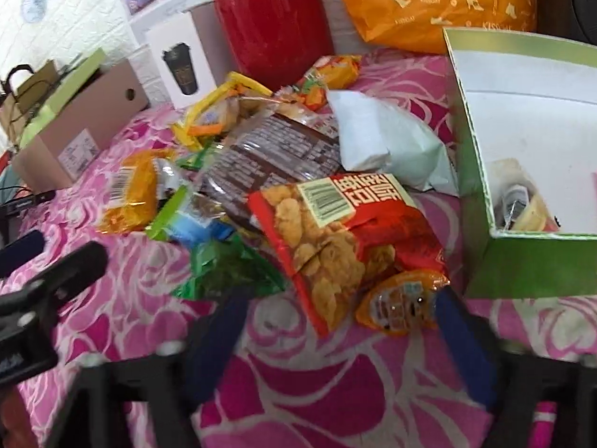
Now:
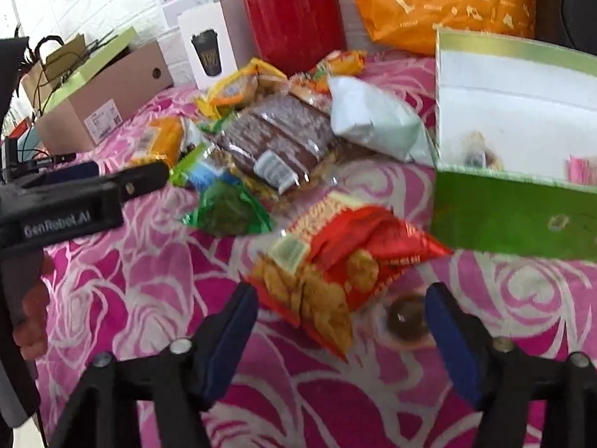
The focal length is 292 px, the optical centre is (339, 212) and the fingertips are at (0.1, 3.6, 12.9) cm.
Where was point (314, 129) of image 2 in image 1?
[314, 159]
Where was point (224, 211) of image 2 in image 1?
[221, 278]
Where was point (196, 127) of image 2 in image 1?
[173, 166]
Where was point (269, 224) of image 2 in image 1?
[280, 284]
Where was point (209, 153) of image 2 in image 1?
[191, 202]
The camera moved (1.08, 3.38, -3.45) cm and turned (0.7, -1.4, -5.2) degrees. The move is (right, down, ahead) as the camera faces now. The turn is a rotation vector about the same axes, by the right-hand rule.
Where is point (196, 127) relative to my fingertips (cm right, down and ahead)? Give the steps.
Same point in image 1: (173, 166)
Lens distortion: too large to triangulate
Depth by eye ≈ 23.5 cm
Right of the camera ≈ -13.1 cm
Down from the camera ≈ -7.8 cm
From the fingertips = (right, down, depth) − fingertips = (-13.1, -7.8, 23.5) − (0.1, 3.6, 12.9) = (-13.2, -11.4, 10.6) cm
Is that point where the fingertips would close? no
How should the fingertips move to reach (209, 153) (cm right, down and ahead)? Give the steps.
Same point in image 1: (191, 202)
Lens distortion: too large to triangulate
Depth by eye ≈ 22.3 cm
Right of the camera ≈ -10.9 cm
Down from the camera ≈ -4.9 cm
From the fingertips = (right, down, depth) − fingertips = (-10.9, -4.9, 22.3) − (0.1, 3.6, 12.9) = (-11.0, -8.5, 9.4) cm
Is that point where the fingertips would close? no
